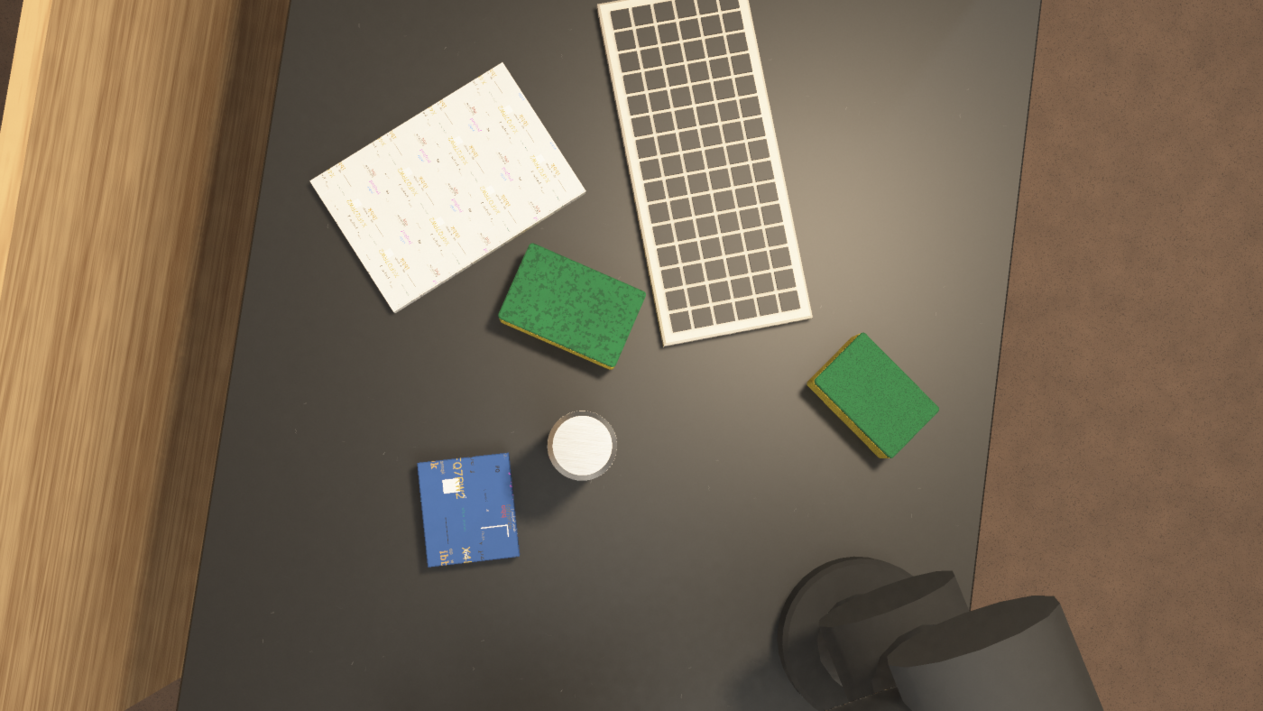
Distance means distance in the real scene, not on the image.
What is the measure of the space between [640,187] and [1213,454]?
4.083 ft

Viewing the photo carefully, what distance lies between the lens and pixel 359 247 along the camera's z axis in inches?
46.89

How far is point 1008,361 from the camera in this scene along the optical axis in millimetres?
2064

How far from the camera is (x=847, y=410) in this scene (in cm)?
117.5

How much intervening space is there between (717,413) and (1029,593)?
3.330 ft

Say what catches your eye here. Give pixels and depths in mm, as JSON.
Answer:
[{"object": "sponge", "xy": [571, 306], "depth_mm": 1171}, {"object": "keyboard", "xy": [704, 167], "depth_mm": 1207}]

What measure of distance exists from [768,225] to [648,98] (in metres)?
0.150

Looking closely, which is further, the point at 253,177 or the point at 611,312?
the point at 253,177

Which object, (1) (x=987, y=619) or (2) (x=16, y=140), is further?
(2) (x=16, y=140)

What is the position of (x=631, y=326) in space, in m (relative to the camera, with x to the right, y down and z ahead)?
(0.000, -0.024, 1.173)

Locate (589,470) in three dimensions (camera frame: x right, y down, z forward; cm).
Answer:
(-3.2, 8.7, 106.7)

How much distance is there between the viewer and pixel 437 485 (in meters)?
1.167

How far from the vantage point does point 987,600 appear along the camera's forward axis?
2.037 metres

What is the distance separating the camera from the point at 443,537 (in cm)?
116.4

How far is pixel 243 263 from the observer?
1.696 meters

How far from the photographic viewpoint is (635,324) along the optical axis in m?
1.212

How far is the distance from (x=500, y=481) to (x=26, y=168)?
0.433 metres

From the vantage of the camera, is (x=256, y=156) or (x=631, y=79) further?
(x=256, y=156)
